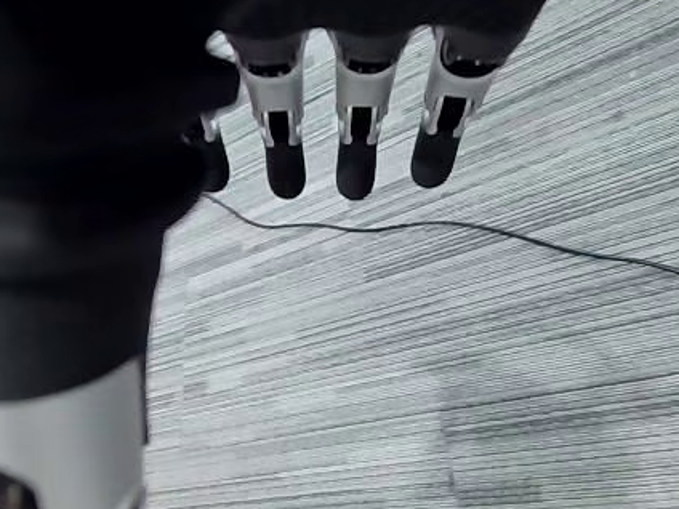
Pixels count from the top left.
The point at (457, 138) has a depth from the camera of 6.4 inches.
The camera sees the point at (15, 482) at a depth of 2.5 inches.
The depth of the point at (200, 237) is 36.8 inches.
